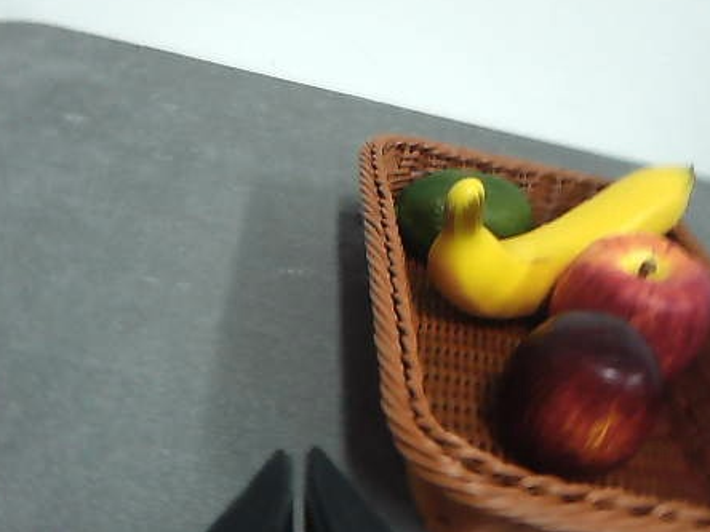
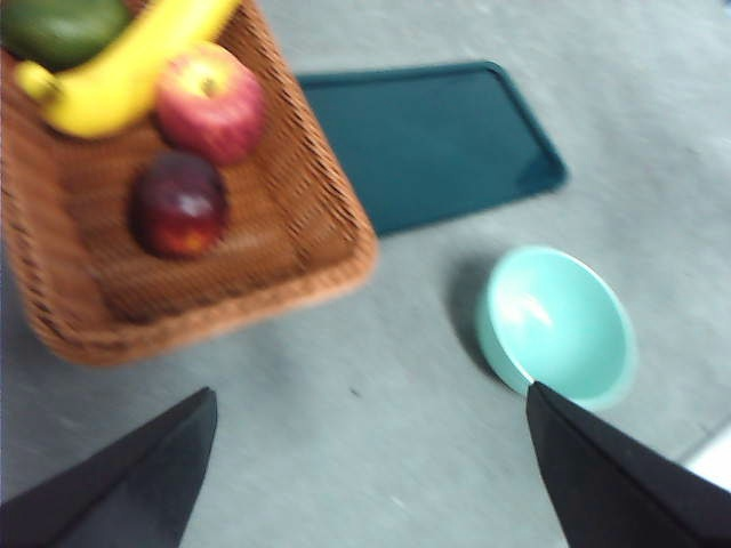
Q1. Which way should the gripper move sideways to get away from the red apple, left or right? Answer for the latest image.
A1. right

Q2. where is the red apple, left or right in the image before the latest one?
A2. right

